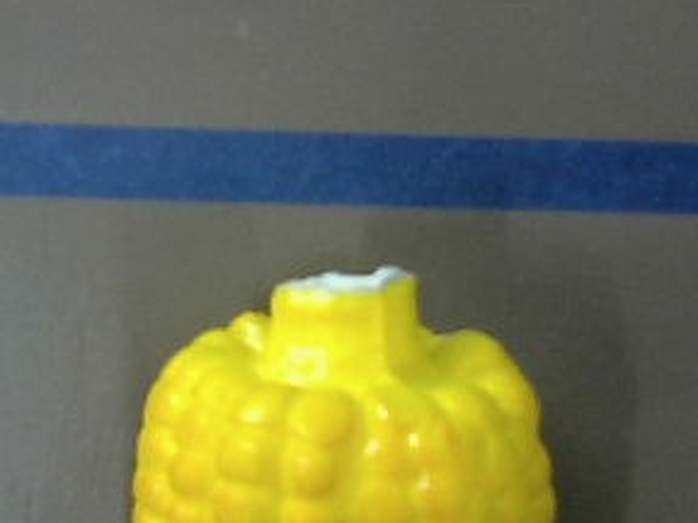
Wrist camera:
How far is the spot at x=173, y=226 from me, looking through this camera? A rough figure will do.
Looks like 15 cm.
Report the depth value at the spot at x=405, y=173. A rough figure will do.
I'd estimate 16 cm.
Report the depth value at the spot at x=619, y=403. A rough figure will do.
Close to 16 cm.
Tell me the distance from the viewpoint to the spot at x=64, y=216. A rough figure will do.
Around 15 cm.
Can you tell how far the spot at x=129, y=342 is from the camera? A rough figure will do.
16 cm from the camera.
